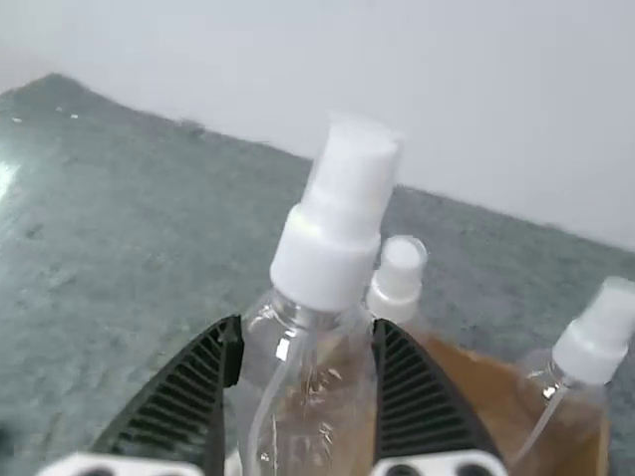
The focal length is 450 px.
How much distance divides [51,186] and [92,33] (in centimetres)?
23.2

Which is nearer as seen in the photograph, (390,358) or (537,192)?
(390,358)

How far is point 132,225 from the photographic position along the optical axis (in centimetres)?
45.9

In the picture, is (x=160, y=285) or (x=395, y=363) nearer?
(x=395, y=363)

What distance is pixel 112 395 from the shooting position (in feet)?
1.065

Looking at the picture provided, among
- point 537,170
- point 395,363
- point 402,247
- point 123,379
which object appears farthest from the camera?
point 537,170

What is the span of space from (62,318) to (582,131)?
1.613 feet

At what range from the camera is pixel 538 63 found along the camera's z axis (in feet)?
1.290

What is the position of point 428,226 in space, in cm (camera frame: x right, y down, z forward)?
(11.6, -1.2, 46.9)

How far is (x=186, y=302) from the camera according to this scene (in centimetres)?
39.0

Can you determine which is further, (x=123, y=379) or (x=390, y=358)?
(x=123, y=379)

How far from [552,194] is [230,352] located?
46.0cm

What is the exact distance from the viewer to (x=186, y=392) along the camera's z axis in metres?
0.094

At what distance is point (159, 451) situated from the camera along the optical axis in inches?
3.21

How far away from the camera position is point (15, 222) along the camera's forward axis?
17.98 inches

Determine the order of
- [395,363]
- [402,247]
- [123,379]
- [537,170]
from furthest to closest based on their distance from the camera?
1. [537,170]
2. [123,379]
3. [402,247]
4. [395,363]

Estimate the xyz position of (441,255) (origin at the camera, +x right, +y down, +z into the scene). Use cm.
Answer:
(12.1, 1.7, 43.9)

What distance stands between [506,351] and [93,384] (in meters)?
0.321

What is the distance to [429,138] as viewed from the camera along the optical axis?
1.624ft

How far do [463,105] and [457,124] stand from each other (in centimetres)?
2.3

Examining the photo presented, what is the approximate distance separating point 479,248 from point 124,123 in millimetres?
472

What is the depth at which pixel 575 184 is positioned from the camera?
0.460 meters

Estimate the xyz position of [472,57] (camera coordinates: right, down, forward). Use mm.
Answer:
(143, -167, 415)
